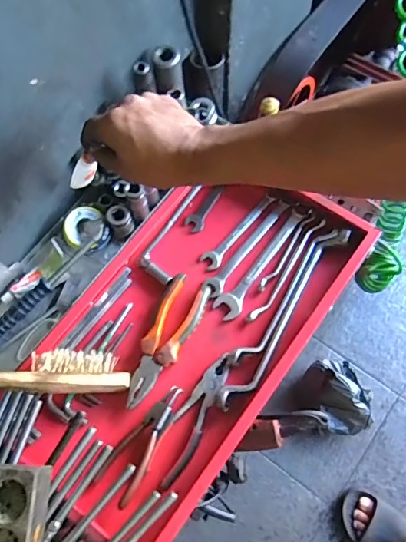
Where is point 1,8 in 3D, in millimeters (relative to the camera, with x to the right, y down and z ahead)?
(-166, -216, 369)

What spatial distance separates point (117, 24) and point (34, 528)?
0.53m

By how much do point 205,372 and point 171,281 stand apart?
126mm

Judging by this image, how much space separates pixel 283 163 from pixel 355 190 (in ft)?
0.21

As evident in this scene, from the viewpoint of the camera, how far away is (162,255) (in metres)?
0.61

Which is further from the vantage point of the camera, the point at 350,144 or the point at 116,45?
the point at 116,45

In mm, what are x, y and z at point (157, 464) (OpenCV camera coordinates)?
(-51, 220, 490)

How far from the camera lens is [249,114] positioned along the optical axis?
818 millimetres

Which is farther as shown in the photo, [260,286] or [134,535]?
[260,286]

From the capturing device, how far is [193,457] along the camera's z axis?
1.640ft

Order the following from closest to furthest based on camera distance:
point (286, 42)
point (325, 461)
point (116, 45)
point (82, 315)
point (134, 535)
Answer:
point (134, 535) → point (116, 45) → point (82, 315) → point (286, 42) → point (325, 461)

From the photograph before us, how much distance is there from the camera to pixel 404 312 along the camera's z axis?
1.11 meters

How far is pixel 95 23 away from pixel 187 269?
303mm

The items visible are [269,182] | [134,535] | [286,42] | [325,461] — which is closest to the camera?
[269,182]

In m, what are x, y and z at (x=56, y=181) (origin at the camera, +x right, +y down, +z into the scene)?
(-0.182, -0.110, 0.548)

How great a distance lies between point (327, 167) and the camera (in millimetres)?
363

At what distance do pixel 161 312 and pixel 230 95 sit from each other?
387 millimetres

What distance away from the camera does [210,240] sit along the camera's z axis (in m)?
0.62

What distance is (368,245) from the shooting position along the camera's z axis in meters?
0.57

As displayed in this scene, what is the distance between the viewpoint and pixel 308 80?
2.714ft

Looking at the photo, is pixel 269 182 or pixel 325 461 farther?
pixel 325 461

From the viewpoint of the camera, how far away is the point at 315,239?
597 mm

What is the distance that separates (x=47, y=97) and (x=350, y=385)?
788 mm
